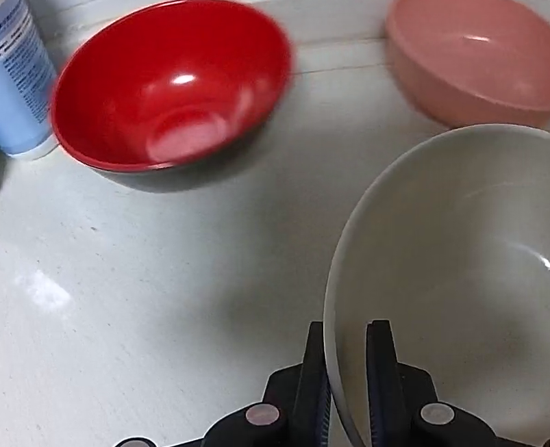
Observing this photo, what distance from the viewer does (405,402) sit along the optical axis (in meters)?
0.077

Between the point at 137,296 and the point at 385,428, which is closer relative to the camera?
the point at 385,428

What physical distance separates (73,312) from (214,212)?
87mm

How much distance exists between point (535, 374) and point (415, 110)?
0.166 metres

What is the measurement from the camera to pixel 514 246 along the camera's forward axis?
138 mm

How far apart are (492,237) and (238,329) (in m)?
0.112

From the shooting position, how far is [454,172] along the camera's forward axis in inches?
4.95

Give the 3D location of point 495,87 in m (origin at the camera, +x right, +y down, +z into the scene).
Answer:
(0.136, -0.087, 0.229)

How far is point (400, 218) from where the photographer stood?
0.123 meters

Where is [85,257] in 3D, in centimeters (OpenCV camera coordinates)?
(-9.8, 1.7, 20.0)

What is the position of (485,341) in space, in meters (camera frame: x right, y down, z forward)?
(0.076, 0.044, 0.136)

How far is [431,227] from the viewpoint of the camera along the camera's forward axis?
0.135 metres

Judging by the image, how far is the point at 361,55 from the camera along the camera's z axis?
25.9 cm

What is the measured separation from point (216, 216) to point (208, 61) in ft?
0.275

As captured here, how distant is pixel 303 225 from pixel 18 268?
6.19 inches

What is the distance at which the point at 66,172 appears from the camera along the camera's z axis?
22.7 cm

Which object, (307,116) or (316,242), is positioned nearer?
(316,242)

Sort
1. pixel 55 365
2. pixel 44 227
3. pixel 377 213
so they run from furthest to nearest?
pixel 44 227, pixel 55 365, pixel 377 213

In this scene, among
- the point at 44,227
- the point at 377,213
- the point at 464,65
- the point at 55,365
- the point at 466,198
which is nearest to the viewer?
the point at 377,213

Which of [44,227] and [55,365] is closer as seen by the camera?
[55,365]

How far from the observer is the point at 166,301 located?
187 mm

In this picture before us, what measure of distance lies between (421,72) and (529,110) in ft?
0.186

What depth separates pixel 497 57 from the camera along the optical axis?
9.27 inches
